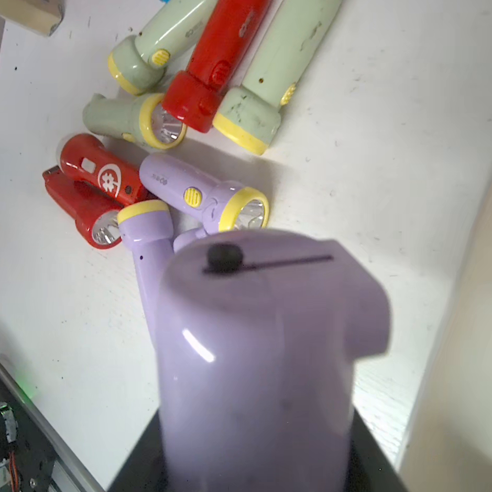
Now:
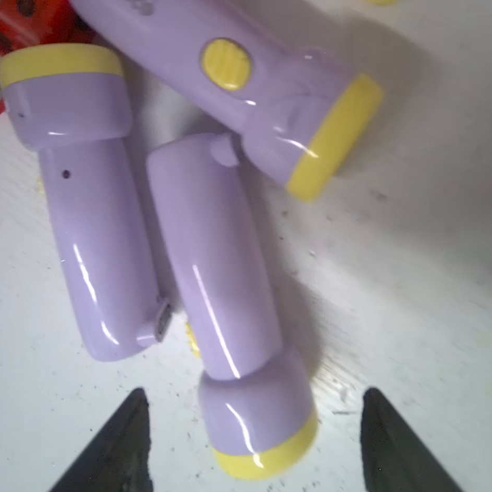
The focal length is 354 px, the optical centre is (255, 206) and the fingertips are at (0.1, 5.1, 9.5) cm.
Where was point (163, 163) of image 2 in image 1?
[177, 244]
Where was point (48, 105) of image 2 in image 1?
[133, 228]
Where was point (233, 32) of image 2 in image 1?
[195, 183]
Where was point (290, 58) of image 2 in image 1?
[215, 189]
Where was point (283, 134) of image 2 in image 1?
[211, 220]
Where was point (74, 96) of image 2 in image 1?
[143, 223]
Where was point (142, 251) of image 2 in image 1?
[177, 294]
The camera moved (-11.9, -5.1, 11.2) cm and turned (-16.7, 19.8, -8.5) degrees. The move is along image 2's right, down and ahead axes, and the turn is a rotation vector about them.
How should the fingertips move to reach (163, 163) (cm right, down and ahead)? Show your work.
Same point in image 1: (177, 244)
Lens distortion: small
Corrected for the turn = (177, 244) rotated by (16.7, -19.8, 8.5) degrees = (31, 112)
Disparity in x = 31 - 163 = -132 px
Pixels from centre = 31 - 255 = -224 px
Depth = (focal length * move right - pixels from centre * move ahead) / disparity = (354 * (-11.9) - (-224) * 11.2) / (-132) = (-4212.6 - (-2508.8)) / (-132) = -1703.8 / (-132) = 12.9 cm
Right of the camera = (x - centre x) * depth / focal length = (163 - 255) * 12.9 / 354 = -3.4 cm
Down from the camera = (y - centre y) * depth / focal length = (163 - 206) * 12.9 / 354 = -1.6 cm
Offset = (right, down, depth) - fingertips = (-3.4, -1.6, 12.9) - (0.1, 5.1, 9.5) = (-3.5, -6.7, 3.4) cm
If I closed now, would that point be between the fingertips? no
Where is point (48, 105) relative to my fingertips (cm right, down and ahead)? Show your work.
Same point in image 1: (133, 228)
Lens distortion: small
Corrected for the turn = (133, 228) rotated by (16.7, -19.8, 8.5) degrees = (-32, 82)
Disparity in x = -32 - 48 = -80 px
Pixels from centre = -32 - 255 = -287 px
Depth = (focal length * move right - pixels from centre * move ahead) / disparity = (354 * (-11.9) - (-287) * 11.2) / (-80) = (-4212.6 - (-3214.4)) / (-80) = -998.2 / (-80) = 12.5 cm
Right of the camera: about -7.3 cm
Down from the camera: about -3.3 cm
Offset = (right, down, depth) - fingertips = (-7.3, -3.3, 12.5) - (0.1, 5.1, 9.5) = (-7.4, -8.4, 3.0) cm
If I closed now, would that point be between the fingertips? no
